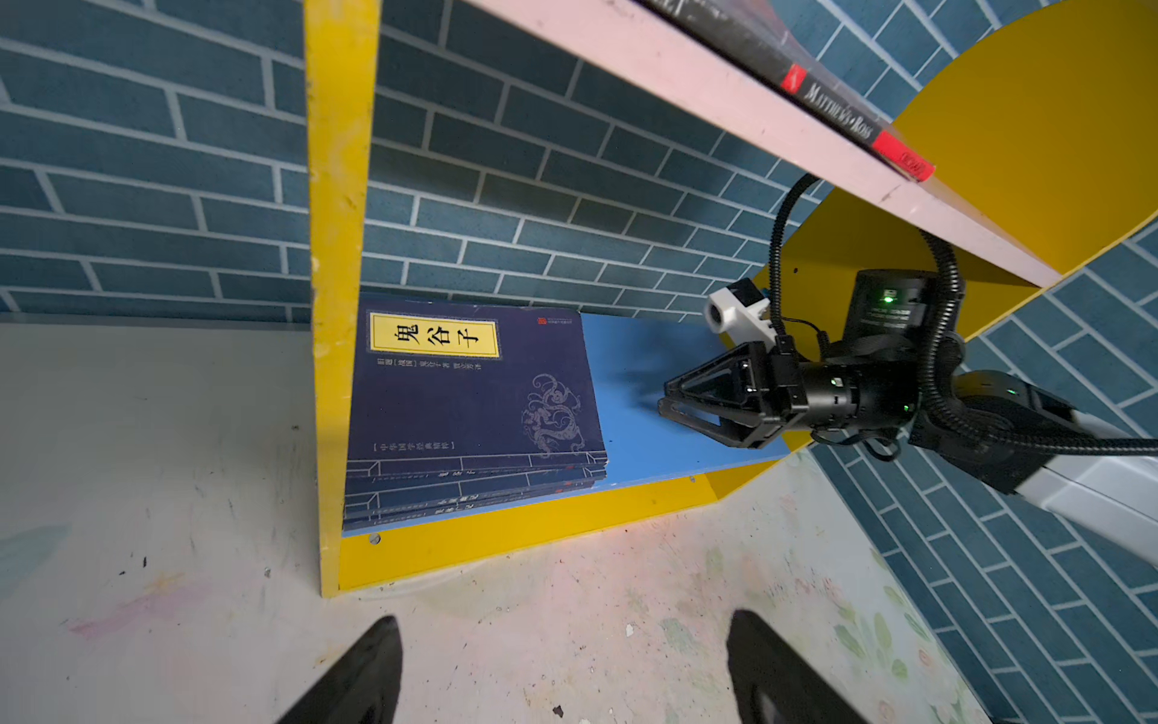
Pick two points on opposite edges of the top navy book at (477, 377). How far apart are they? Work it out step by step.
Actual size ~ 12.3 cm
Edge pixels: (477, 305), (477, 469)
Apparent size = 469 - 305 = 164 px
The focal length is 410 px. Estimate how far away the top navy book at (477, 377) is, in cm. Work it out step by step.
Distance = focal length * actual size / apparent size = 410 * 12.3 / 164 = 30.8 cm
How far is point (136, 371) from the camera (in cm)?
38.0
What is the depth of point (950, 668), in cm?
62.2
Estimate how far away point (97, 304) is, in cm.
40.4
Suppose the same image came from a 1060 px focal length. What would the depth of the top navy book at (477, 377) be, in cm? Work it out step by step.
Distance = focal length * actual size / apparent size = 1060 * 12.3 / 164 = 79.5 cm
